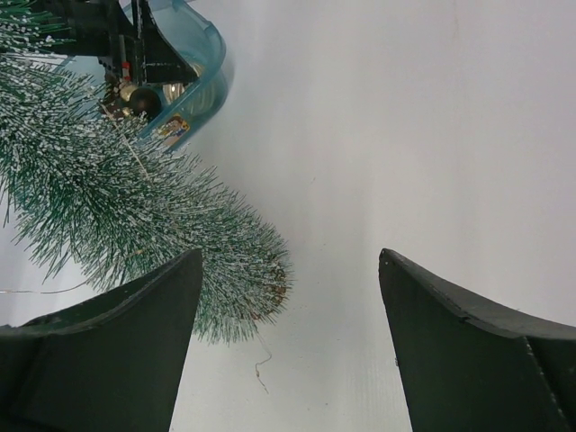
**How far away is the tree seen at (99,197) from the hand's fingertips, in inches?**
4.8 inches

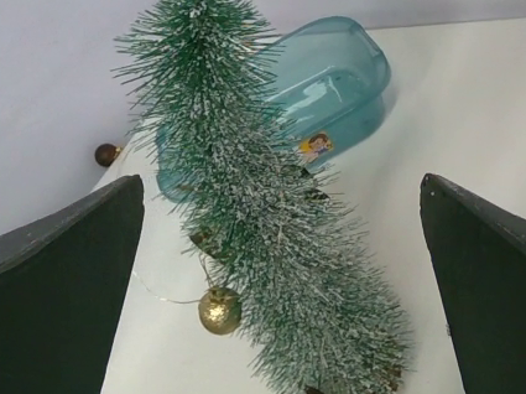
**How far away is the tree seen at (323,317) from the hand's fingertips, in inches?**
8.8 inches

